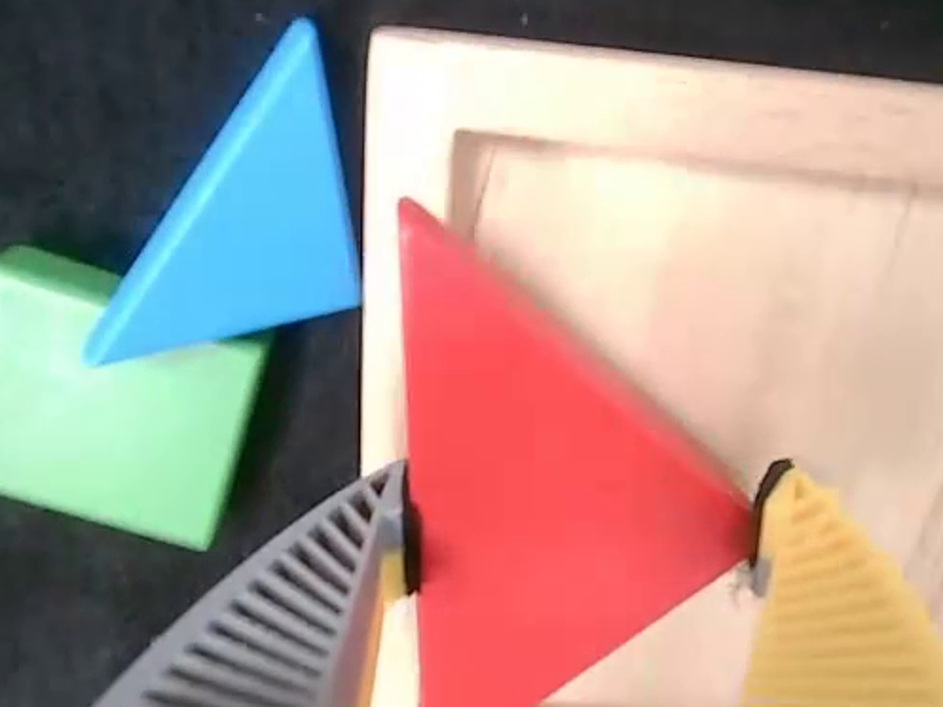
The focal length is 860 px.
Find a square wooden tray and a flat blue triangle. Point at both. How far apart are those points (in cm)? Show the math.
Square wooden tray: at (752, 105), depth ≈ 9.9 cm
Flat blue triangle: at (249, 218), depth ≈ 10.4 cm
Offset across the image ≈ 6.0 cm
Depth offset = 10.4 - 9.9 = 0.5 cm
Total distance = √(offset across the image² + depth offset²) = √(6.0² + 0.5²) = 6.0 cm
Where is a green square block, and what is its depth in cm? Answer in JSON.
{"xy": [107, 398], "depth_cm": 11.0}
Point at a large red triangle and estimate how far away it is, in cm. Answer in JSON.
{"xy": [524, 484], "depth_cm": 10.9}
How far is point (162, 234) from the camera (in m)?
0.105
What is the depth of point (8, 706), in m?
0.149
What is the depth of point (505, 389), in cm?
10.3
